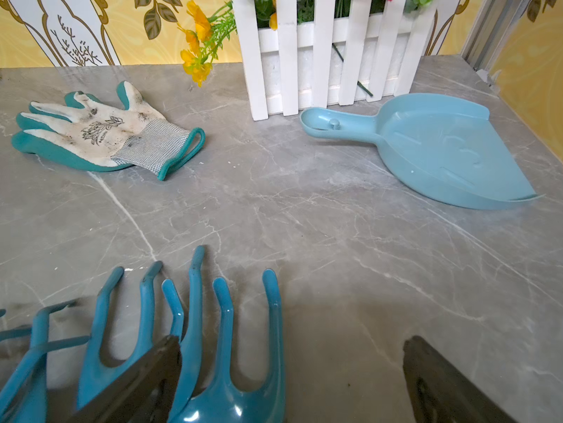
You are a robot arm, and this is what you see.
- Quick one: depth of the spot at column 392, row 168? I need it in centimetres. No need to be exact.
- Close to 22cm.
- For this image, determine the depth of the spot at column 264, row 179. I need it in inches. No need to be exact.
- The depth is 9in.
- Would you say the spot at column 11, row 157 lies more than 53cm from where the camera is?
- nope
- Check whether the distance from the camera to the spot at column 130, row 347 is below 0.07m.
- nope
